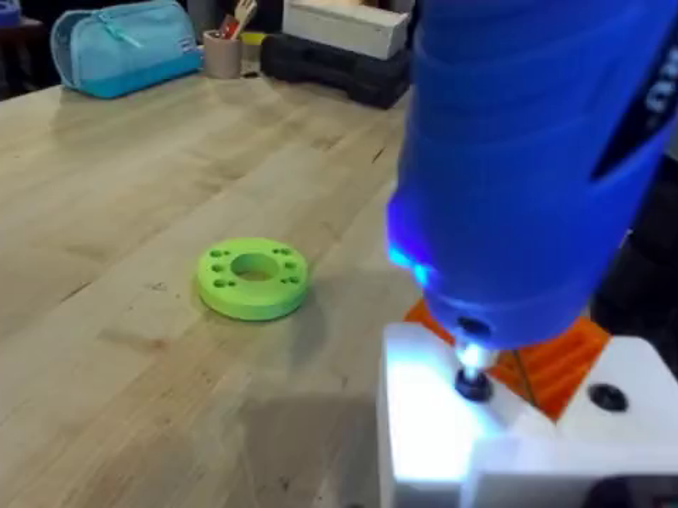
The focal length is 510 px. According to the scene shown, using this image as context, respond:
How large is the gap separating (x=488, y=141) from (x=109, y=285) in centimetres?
36.0

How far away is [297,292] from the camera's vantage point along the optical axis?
39.7 cm

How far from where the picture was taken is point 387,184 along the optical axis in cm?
60.9

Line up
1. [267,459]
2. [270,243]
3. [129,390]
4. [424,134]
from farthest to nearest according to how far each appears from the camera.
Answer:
[270,243] → [129,390] → [267,459] → [424,134]

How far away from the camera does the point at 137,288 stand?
40.1 cm

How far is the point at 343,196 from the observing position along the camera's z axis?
0.568m

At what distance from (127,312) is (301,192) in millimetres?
240

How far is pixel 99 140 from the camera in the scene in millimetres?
588

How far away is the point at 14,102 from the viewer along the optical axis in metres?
0.630

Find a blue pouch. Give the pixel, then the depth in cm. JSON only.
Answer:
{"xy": [126, 44], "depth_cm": 67.7}

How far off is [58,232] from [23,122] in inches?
9.09

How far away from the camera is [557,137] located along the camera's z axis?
103 mm

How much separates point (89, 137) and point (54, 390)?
358 millimetres

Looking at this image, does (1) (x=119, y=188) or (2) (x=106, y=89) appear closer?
(1) (x=119, y=188)

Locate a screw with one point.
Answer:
(473, 381)

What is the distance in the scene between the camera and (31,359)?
0.335 meters

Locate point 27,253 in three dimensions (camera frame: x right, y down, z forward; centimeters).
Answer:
(-24.5, -0.1, 41.6)

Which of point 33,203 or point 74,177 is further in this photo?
point 74,177

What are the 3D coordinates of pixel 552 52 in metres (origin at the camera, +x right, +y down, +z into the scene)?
(0.040, -0.038, 0.096)
